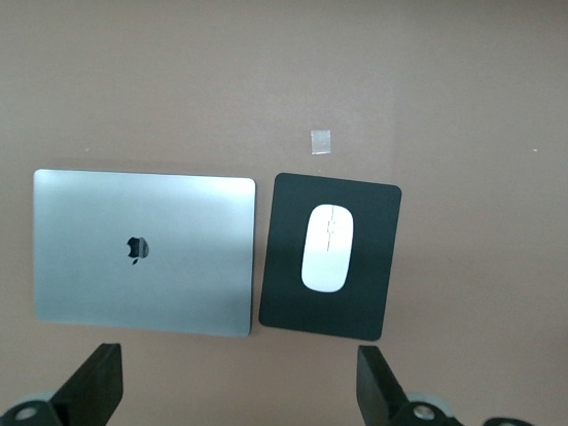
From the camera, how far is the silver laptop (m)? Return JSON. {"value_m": 0.530}
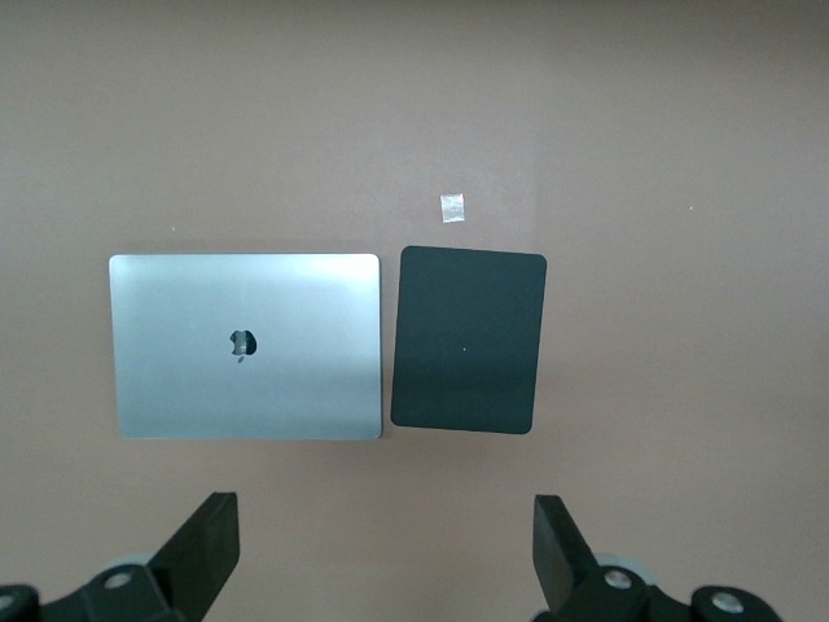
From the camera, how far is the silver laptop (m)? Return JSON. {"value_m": 0.561}
